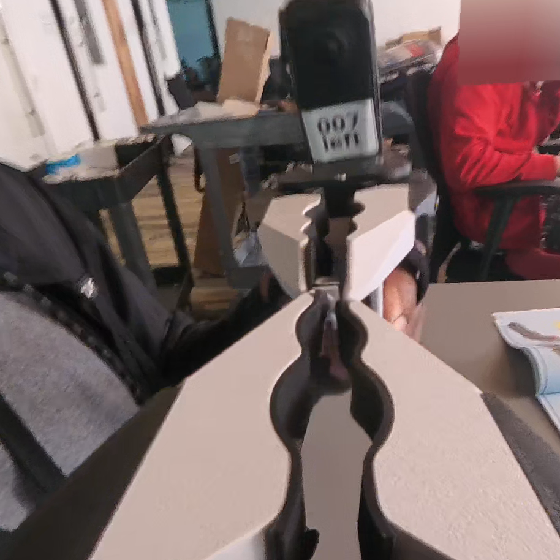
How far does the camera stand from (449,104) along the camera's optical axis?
128.4 cm

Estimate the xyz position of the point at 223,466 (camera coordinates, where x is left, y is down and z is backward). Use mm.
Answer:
(9, 31, -77)

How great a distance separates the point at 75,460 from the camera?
0.980ft

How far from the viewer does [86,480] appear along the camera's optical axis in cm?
7.7

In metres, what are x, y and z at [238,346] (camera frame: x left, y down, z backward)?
(0.009, 0.016, -0.109)

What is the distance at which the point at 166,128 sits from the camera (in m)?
2.03

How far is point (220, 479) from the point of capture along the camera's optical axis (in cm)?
7.5

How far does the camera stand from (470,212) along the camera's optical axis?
1.32 m

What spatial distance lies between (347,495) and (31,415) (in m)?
0.24

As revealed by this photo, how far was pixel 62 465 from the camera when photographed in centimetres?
29.1

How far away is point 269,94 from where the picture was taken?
295.7 cm

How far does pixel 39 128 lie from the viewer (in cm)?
423.9

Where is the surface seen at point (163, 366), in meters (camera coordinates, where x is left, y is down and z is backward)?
(0.104, 0.084, -0.461)
